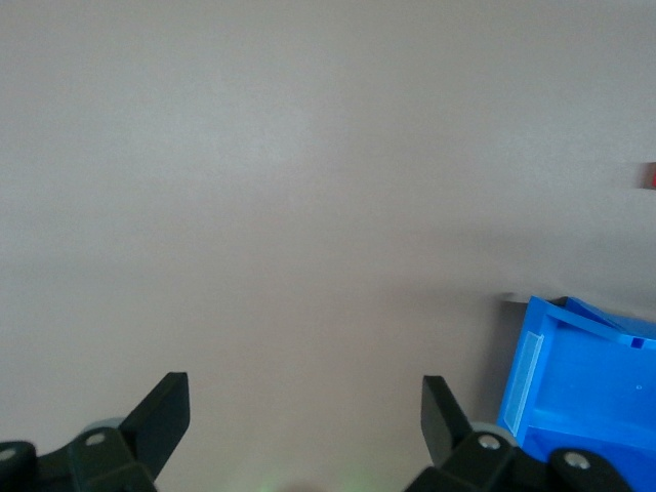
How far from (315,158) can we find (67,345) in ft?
1.728

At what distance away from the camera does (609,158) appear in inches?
21.53

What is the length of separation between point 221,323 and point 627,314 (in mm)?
619

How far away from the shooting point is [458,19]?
1.733 feet

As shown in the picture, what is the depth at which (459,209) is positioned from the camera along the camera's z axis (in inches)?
22.74

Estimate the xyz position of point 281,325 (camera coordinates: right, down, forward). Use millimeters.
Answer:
(-79, 119, 632)

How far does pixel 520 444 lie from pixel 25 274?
824 millimetres

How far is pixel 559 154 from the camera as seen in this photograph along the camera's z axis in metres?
0.552

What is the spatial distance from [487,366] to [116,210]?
630mm

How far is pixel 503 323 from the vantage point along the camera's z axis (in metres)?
0.603

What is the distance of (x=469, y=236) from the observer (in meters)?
0.584

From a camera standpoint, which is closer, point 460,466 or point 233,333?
point 460,466

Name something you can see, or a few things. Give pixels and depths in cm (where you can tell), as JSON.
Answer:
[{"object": "table", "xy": [305, 410], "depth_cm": 65.6}, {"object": "red cube", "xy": [651, 176]}]

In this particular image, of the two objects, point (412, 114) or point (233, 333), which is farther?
point (233, 333)

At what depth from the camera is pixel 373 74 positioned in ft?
1.809

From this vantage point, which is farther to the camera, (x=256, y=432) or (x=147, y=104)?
(x=256, y=432)

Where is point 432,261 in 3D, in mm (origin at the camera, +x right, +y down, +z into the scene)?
(151, 17, 595)

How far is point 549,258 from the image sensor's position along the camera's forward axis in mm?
580
